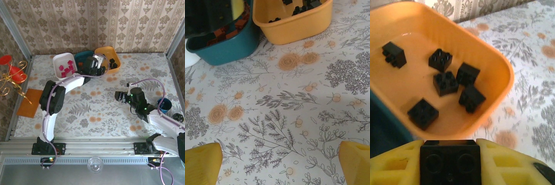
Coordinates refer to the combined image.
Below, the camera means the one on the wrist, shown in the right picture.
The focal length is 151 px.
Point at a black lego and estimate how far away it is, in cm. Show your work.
Location: (451, 160)
Endpoints: (419, 162), (480, 162)
Apparent size = 480 − 419 = 61 px
Real size ≈ 2.7 cm
Depth = focal length × real size ÷ apparent size = 151 × 2.7 ÷ 61 = 6.7 cm
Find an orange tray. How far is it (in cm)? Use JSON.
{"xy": [492, 65], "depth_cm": 22.7}
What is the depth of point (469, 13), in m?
0.375
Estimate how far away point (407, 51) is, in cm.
28.7
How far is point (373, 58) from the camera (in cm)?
26.6
